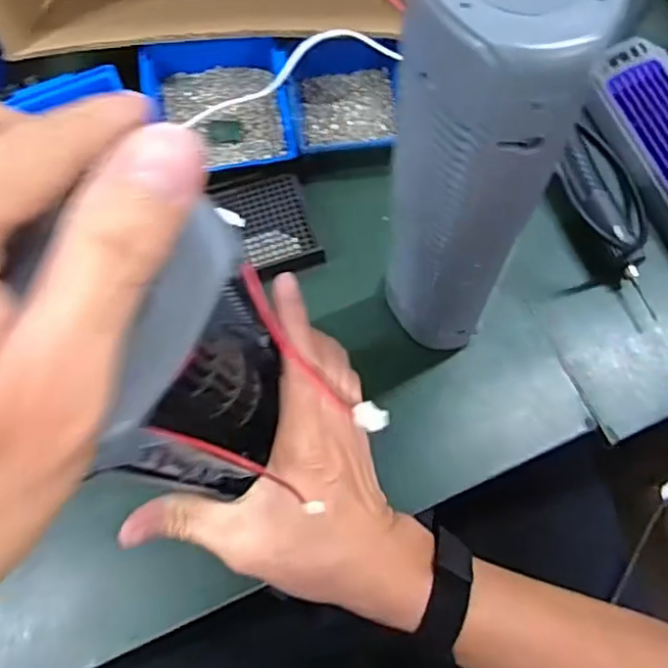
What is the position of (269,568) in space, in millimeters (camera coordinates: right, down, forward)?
(-32, 118, 348)

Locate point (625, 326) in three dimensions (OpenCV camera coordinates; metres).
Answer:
(0.233, -0.008, 0.498)

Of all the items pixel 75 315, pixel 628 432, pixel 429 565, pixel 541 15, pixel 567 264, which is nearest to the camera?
pixel 75 315

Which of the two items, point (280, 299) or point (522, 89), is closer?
point (522, 89)

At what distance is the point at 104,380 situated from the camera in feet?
0.475

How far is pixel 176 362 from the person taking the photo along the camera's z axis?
167 millimetres

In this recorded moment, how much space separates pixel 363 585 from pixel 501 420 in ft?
0.624

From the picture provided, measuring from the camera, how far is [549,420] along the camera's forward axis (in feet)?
1.560

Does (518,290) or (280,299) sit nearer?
(280,299)

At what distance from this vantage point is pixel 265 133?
540 mm

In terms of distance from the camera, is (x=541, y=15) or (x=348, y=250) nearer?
(x=541, y=15)

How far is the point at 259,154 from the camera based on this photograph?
0.536m

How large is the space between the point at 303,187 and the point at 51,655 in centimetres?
37.1

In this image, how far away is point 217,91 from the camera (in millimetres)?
545

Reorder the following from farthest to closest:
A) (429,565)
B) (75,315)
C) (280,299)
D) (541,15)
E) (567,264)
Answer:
(567,264), (429,565), (280,299), (541,15), (75,315)

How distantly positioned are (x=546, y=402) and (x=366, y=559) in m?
0.201

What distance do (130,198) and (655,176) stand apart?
498 mm

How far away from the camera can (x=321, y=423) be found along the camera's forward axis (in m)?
0.347

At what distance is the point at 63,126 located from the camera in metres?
0.161

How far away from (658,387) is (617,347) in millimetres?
40

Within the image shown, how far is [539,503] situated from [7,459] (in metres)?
0.595

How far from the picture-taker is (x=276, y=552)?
349 millimetres

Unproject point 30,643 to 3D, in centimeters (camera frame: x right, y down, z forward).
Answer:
(-19.4, 19.4, 44.8)
